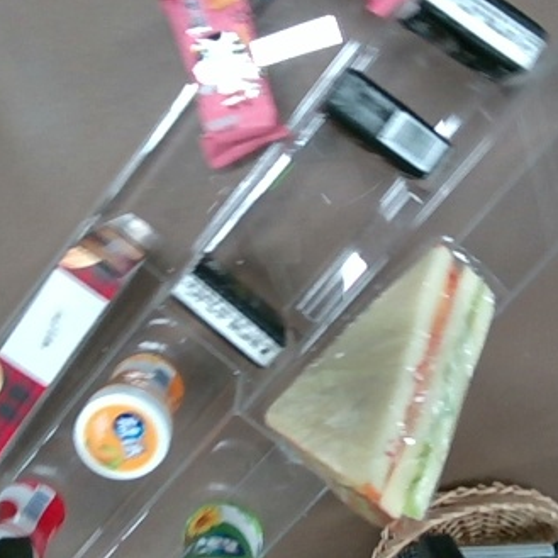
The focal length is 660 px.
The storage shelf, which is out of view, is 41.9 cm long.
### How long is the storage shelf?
The storage shelf is 41.9 cm long.

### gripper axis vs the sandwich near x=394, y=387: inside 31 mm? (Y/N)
N

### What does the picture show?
It shows packaged food and other small items in and around clear plastic compartments on a brown surface.

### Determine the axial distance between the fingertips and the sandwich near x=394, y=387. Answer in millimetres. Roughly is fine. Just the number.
160

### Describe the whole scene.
Clear plastic compartments sit on a brown surface, holding a wrapped triangular sandwich, a bottle with a white cap, and several black packages with white labels. A pink wrapper is near the top, a red and white package is on the left, and part of a woven basket shows at the lower right. The image is slightly blurry.

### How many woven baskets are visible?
Just one

